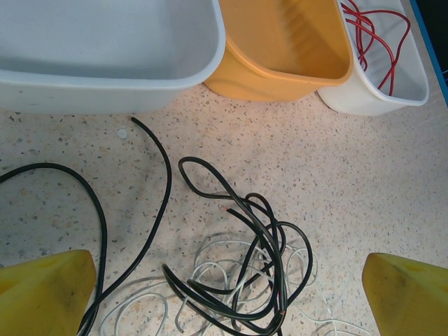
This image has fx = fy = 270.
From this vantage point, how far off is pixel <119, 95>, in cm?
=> 14.9 cm
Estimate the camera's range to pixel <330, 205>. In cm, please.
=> 29.5 cm
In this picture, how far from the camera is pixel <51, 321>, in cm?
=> 7.3 cm
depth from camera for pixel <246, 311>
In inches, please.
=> 8.4 in
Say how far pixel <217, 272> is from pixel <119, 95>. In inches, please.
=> 5.7 in
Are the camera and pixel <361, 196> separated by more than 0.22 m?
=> Yes
